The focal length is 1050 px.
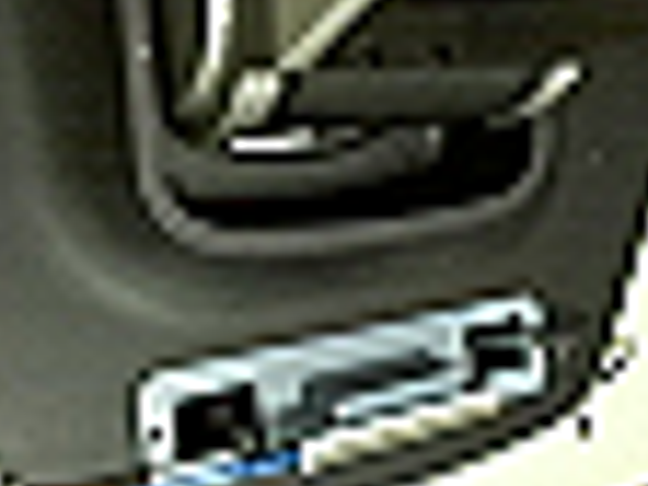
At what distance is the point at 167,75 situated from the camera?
424 mm

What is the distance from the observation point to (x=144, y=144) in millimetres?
433

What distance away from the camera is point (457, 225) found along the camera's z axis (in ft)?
1.691

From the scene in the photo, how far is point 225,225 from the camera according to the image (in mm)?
464

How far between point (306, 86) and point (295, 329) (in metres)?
0.123

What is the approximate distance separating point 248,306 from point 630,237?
252 millimetres

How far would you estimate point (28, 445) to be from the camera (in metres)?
0.444

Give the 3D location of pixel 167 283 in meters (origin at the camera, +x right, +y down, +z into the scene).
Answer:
(-0.064, 0.018, 0.463)

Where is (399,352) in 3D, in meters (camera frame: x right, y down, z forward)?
(0.038, 0.055, 0.527)

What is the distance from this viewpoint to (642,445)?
3.666 feet

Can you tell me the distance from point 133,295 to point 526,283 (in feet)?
0.714

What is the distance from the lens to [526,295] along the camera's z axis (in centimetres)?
56.8

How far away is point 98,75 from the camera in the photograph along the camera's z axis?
0.435m

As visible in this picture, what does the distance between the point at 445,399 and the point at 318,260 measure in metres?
0.091

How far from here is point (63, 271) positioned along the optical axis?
0.446 m

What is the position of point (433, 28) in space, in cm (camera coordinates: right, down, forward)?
(3.7, -7.2, 35.3)

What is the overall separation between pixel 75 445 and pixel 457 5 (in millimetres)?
241

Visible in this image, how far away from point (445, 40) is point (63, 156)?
6.67 inches
